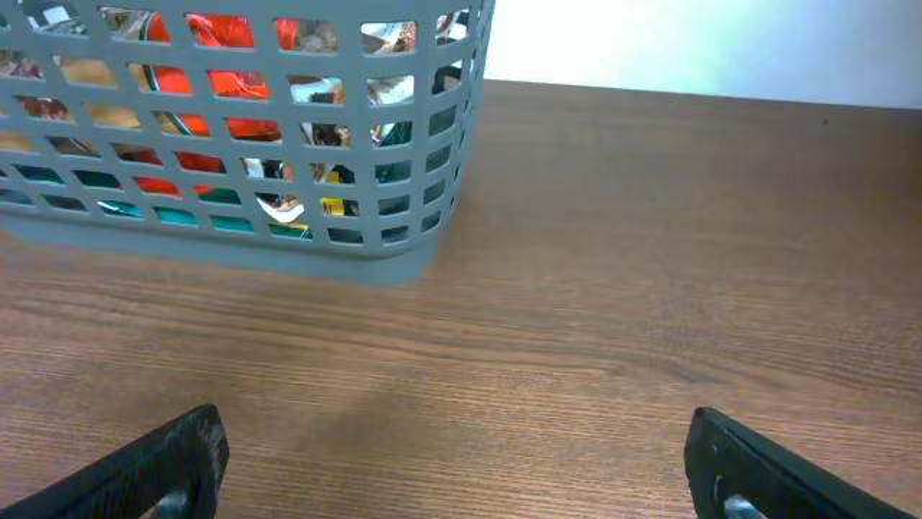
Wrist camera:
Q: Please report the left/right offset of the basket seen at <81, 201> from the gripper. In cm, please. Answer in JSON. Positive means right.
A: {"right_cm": -23.5}
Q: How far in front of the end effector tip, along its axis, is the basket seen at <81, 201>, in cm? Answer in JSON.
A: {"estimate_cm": 20.4}
